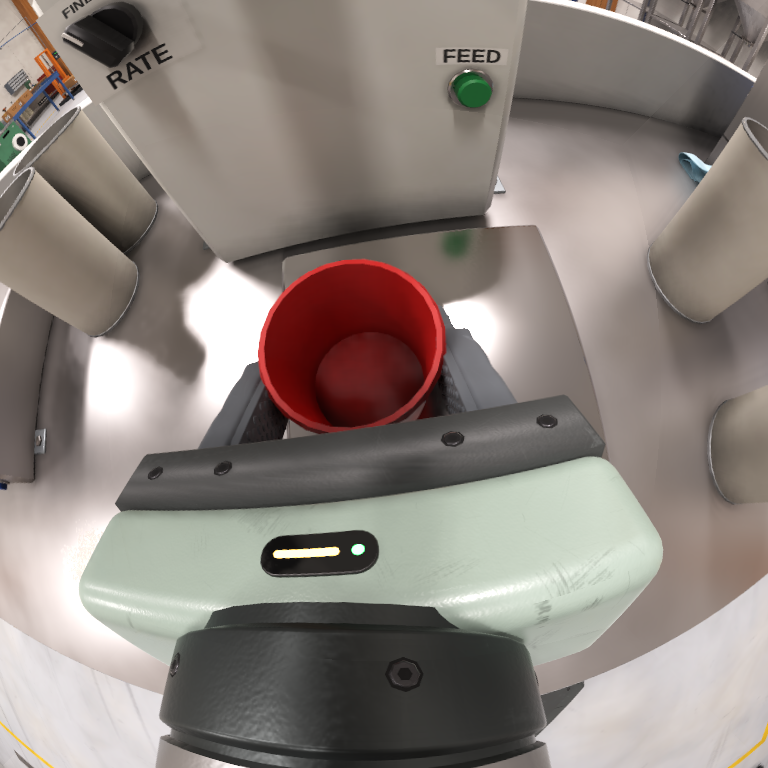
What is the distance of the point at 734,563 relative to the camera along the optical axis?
180 mm

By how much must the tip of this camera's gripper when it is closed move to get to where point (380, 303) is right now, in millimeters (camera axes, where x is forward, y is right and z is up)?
(-18, 11, 14)

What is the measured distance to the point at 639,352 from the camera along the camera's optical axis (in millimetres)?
246

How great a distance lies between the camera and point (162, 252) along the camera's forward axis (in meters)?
0.324

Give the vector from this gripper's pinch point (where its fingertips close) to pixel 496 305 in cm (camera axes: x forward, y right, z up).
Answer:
(2.5, 8.2, 2.4)

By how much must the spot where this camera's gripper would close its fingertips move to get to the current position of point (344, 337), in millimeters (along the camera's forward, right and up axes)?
(16, -10, 2)

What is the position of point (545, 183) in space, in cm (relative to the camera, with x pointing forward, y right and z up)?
(30.3, 17.0, 21.1)

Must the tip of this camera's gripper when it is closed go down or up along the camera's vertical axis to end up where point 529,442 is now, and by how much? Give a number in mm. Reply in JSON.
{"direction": "down", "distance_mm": 36}

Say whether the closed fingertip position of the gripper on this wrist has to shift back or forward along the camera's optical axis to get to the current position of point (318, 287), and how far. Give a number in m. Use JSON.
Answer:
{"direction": "back", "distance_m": 0.037}

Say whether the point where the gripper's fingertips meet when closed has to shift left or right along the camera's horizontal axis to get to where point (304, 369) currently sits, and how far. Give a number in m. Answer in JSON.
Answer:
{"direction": "left", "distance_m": 0.028}

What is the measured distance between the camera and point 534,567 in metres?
0.041

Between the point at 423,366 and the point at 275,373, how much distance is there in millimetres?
79

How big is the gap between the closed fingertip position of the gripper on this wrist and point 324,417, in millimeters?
47

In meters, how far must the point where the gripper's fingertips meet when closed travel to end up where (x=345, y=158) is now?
0.135

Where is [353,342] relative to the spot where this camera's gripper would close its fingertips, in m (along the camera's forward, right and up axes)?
(0.016, -0.005, -0.001)

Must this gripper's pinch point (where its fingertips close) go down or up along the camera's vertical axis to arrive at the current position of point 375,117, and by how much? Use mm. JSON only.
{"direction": "up", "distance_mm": 144}

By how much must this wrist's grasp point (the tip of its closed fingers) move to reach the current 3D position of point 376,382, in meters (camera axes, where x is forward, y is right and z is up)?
(0.009, 0.008, -0.024)

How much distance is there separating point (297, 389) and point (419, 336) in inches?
2.47

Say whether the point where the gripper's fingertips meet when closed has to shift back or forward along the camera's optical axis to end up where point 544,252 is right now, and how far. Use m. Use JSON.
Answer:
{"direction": "forward", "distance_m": 0.033}

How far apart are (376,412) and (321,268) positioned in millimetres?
84
